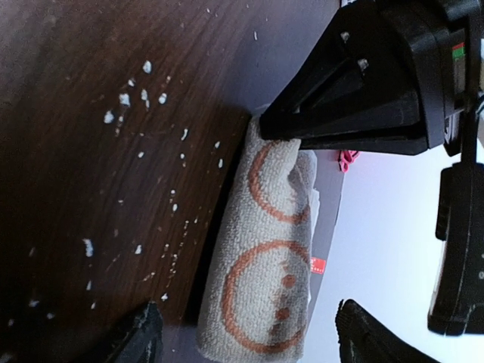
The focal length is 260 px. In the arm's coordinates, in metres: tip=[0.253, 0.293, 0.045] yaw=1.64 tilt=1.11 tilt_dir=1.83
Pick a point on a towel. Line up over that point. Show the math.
Towel: at (252, 321)
Spot straight below the gripper: (247, 316)
Gap right in the picture ≈ 0.000 m
Gap up in the picture ≈ -0.002 m
Picture right, in the arm's axes = (cos(yaw), sin(yaw)) = (cos(1.64), sin(1.64)) = (-0.069, 0.998)
Picture up, in the arm's axes = (-sin(yaw), cos(yaw)) = (-0.998, -0.069)
Move = gap right × picture right + gap up × picture up = 0.000 × (-0.069, 0.998) + (-0.002) × (-0.998, -0.069) = (0.002, 0.000) m
Target = tip + move = (0.253, 0.293) + (0.002, 0.000) = (0.255, 0.293) m
Length of the move = √(0.002² + 0.000²) = 0.002 m
Lined up before moving (within 0.02 m)? 0.002 < 0.02, so yes
